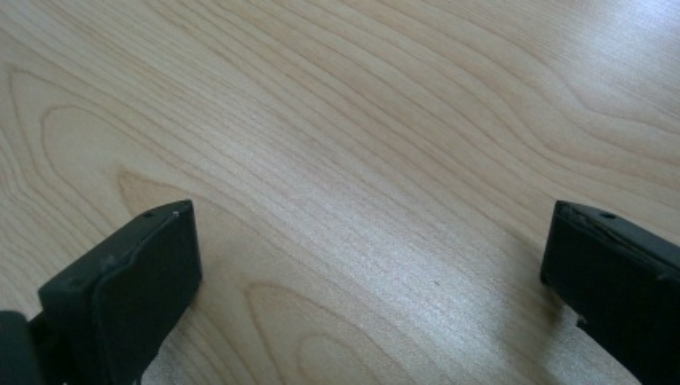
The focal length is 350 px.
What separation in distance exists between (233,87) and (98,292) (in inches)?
3.59

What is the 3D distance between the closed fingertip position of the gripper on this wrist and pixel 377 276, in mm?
23

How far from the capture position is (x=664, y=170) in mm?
111

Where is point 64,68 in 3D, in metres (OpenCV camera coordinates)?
(-0.105, -0.047, 0.132)

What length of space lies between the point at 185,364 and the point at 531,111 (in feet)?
0.435

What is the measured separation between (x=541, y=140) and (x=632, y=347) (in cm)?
7.1

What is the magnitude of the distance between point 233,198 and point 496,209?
3.15 inches

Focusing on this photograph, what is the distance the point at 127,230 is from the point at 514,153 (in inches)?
4.36

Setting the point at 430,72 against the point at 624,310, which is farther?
the point at 430,72

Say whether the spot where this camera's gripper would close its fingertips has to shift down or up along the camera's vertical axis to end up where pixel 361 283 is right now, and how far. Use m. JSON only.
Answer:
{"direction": "down", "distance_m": 0.018}

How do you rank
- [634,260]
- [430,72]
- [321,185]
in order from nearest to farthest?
[634,260] < [321,185] < [430,72]

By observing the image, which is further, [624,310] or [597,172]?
[597,172]

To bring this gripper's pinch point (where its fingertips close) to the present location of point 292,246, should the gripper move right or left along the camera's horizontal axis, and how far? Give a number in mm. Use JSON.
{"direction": "left", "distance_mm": 22}

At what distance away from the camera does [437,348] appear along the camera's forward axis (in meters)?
0.088

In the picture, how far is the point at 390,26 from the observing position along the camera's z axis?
0.141m

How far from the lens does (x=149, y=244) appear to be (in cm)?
6.5

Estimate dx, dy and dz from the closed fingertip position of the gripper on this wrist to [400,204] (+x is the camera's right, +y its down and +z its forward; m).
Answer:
(0.010, -0.003, -0.007)

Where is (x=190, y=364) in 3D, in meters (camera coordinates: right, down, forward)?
(-0.037, 0.043, 0.087)

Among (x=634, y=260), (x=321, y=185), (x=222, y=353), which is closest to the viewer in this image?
(x=634, y=260)

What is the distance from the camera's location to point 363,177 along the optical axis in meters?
0.110

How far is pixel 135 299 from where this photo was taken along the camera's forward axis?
6.1 cm

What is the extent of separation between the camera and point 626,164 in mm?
112

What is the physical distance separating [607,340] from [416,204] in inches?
2.13

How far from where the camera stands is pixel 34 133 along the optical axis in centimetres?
11.8

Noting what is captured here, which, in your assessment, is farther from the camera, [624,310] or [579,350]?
[579,350]

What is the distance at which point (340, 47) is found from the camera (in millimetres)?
136

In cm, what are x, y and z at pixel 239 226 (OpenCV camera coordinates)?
(-2.9, 1.0, 10.3)
